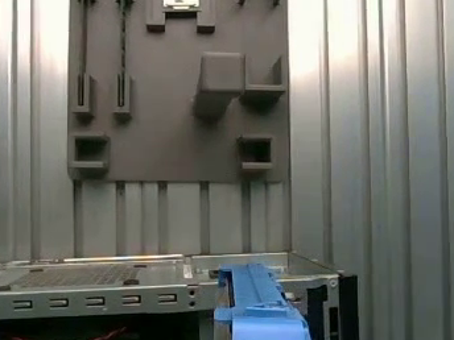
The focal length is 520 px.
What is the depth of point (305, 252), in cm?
50.4
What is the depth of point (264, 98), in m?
0.491
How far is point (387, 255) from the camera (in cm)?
51.0
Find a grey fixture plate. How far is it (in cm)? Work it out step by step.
Pixel: (137, 129)
Opposite edges: (71, 67), (287, 68)
Size in pixels = √((287 - 71)² + (68 - 67)²) = 216 px
Physical size ≈ 20.0 cm
Depth = focal length · physical size / size in pixels = 520 · 20.0 / 216 = 48.1 cm
